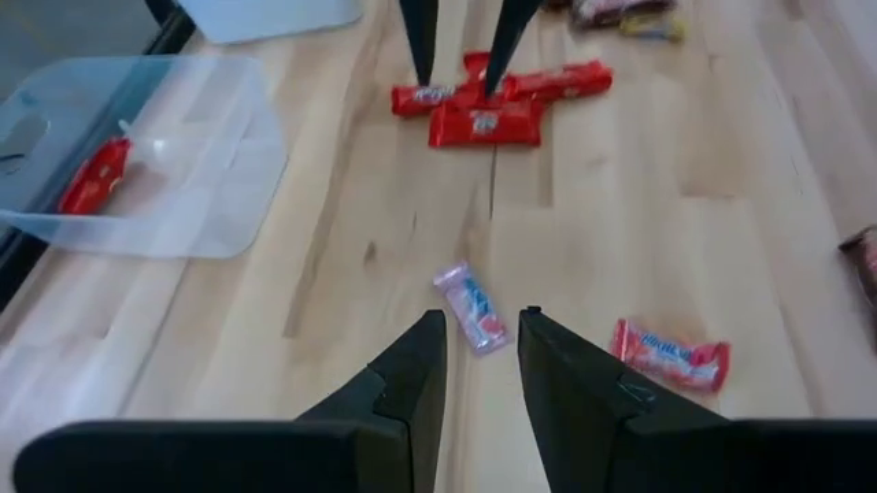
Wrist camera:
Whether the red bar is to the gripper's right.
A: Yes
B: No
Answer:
B
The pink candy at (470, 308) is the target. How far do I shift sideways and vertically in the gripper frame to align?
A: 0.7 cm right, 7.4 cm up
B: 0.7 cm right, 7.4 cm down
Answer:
B
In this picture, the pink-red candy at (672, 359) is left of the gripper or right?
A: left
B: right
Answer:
B
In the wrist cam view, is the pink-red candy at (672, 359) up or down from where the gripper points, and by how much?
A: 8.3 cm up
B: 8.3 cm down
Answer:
B
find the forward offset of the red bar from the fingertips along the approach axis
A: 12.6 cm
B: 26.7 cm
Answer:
B
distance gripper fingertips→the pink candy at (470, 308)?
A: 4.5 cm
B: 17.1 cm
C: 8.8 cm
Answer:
B
